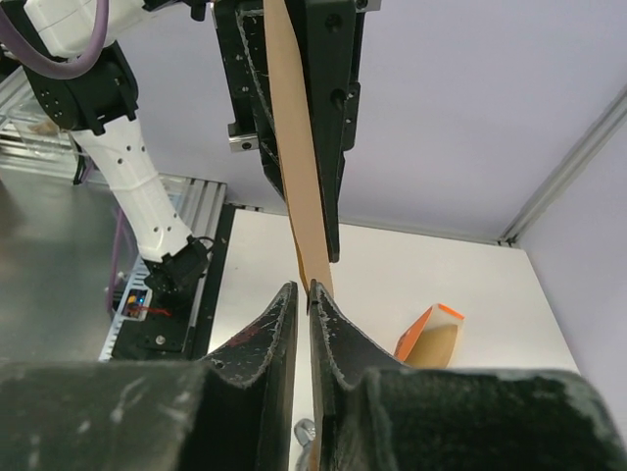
In this image, point 268,255 is behind point 48,48 by roughly 406 mm.
Of point 207,133 and point 389,213, the one nearer the lens is point 207,133.
From the viewpoint of this photo, point 375,186 is 888 mm away.
When point 108,322 and point 398,125 are compared by distance to the camera, the closer is point 108,322.
In the real scene, point 108,322 and point 375,186 are separated by 604 mm, point to point.
The distance of point 48,48 from point 268,255 is about 492 mm.
